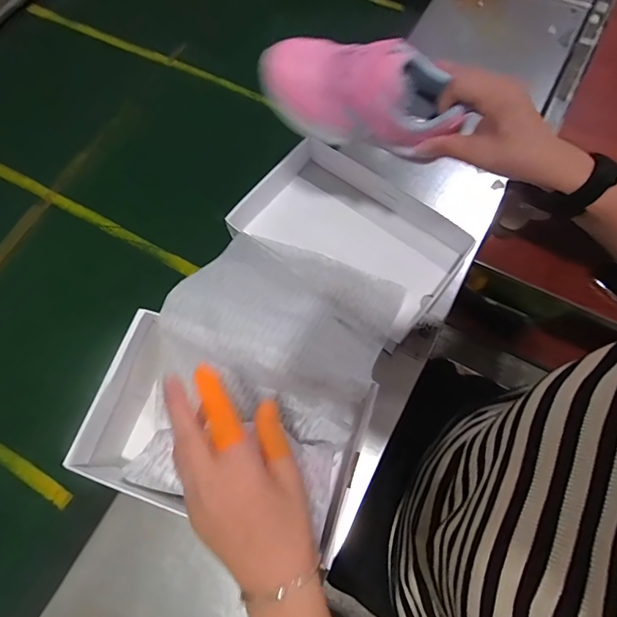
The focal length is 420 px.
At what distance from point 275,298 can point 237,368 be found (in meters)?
0.094

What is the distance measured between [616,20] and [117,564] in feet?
3.792

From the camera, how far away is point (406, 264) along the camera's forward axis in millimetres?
621

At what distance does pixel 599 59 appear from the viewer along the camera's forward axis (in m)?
0.710

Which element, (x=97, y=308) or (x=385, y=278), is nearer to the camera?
(x=385, y=278)

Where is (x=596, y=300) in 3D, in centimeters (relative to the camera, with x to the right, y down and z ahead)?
(61.6, -1.8, 90.7)

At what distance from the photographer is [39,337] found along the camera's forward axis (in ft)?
2.462

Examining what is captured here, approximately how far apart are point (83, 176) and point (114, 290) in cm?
21.0

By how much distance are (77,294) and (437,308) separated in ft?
2.109

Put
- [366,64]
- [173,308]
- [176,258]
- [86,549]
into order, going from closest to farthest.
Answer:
[366,64] → [173,308] → [86,549] → [176,258]

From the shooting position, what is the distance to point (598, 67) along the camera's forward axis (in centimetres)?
70.3

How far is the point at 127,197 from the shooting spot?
779mm

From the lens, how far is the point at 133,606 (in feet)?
1.694

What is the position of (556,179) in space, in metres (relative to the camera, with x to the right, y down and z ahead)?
(0.228, -0.119, 0.389)

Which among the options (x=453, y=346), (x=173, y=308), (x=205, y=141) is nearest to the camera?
(x=173, y=308)

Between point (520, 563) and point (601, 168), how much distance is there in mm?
332

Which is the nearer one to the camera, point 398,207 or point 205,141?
point 398,207

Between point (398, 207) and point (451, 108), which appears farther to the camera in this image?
point (398, 207)

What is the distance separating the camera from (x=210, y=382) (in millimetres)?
296

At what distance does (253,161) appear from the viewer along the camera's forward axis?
0.758 meters

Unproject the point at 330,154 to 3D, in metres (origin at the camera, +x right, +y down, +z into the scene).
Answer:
(0.034, -0.235, 0.649)

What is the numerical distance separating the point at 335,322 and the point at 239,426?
0.241 metres

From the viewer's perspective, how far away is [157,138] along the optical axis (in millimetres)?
756
